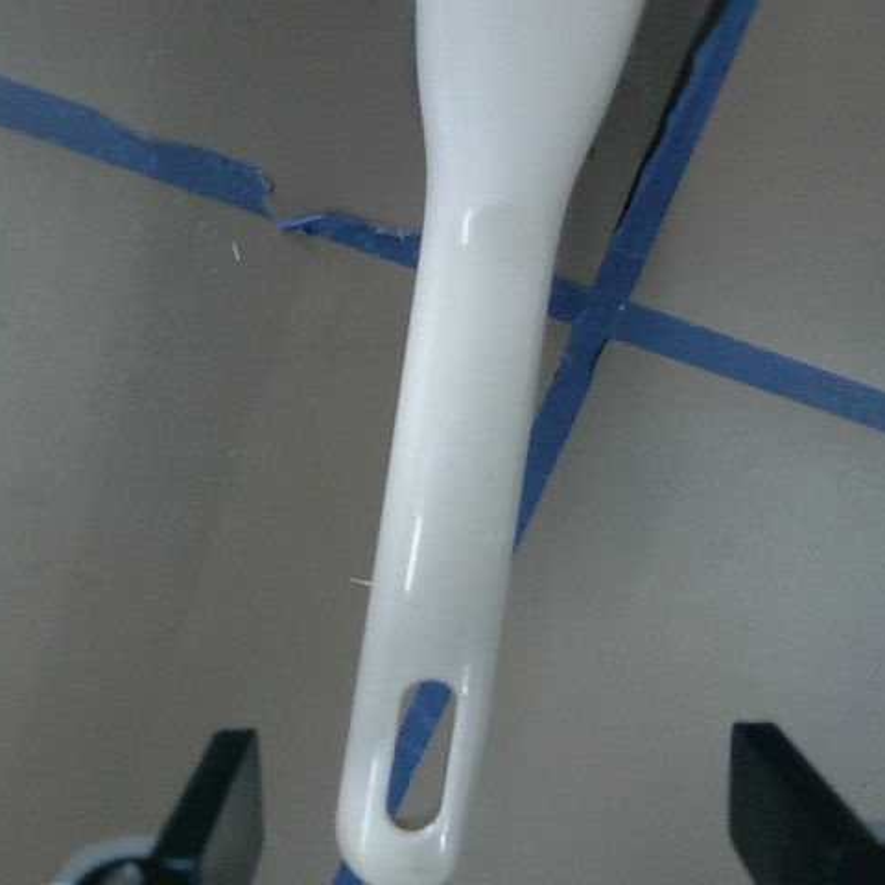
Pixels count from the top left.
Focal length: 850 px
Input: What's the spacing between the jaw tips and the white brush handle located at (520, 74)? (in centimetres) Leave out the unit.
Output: 12.1
